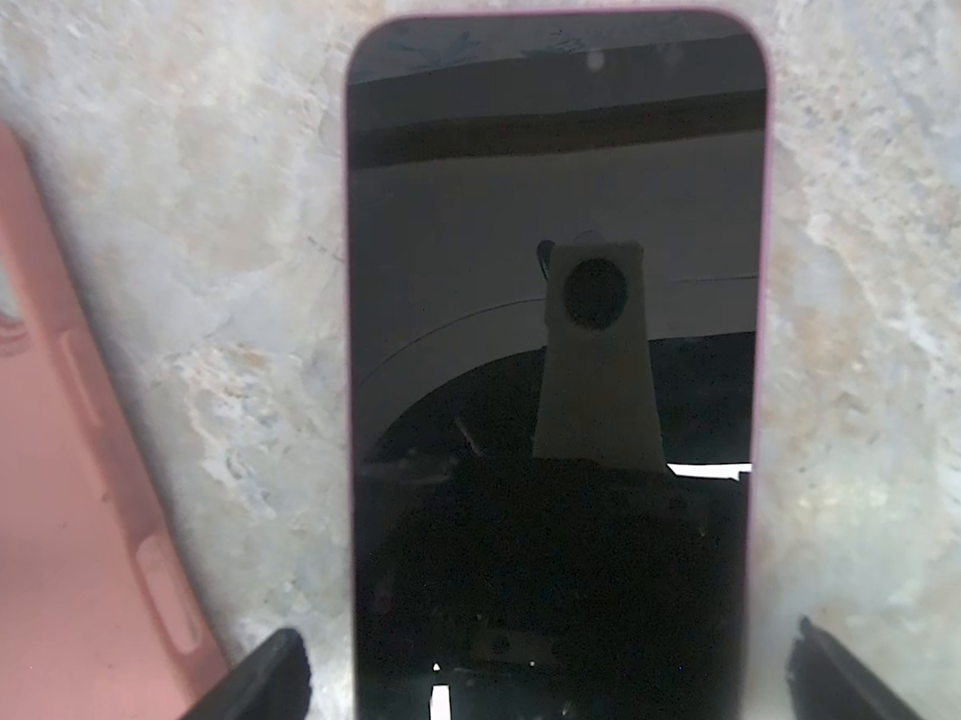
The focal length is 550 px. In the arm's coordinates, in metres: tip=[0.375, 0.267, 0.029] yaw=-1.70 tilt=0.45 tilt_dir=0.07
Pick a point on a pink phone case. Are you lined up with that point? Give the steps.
Pink phone case: pixel (16, 644)
Going straight down, the gripper lands at: (547, 645)
Error right in the picture ≈ -0.114 m
Error up in the picture ≈ -0.009 m
Picture right, in the arm's axes = (cos(yaw), sin(yaw)) = (cos(-1.70), sin(-1.70)) = (-0.129, -0.992)
Picture up, in the arm's axes = (-sin(yaw), cos(yaw)) = (0.992, -0.129)
Move = error right · picture right + error up · picture up = -0.114 · (-0.129, -0.992) + (-0.009) · (0.992, -0.129) = (0.006, 0.114) m
New position = tip + move = (0.375, 0.267) + (0.006, 0.114) = (0.381, 0.381) m
Distance to move = √(0.006² + 0.114²) = 0.114 m
Lined up (within 0.02 m)? 0.114 ≥ 0.02, so no
